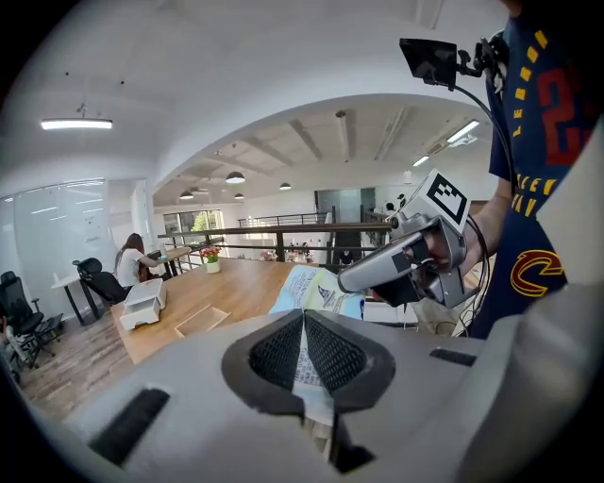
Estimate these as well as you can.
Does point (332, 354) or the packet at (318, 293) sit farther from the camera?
Looks like the packet at (318, 293).

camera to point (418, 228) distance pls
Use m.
Roughly 0.134 metres.

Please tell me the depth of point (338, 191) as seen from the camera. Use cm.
I'd say 605.2 centimetres.

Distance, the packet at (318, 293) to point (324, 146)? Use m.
I'd say 5.746 metres.

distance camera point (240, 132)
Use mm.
1421 millimetres, roughly.

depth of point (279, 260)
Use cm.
Roughly 151.6 centimetres from the viewpoint.

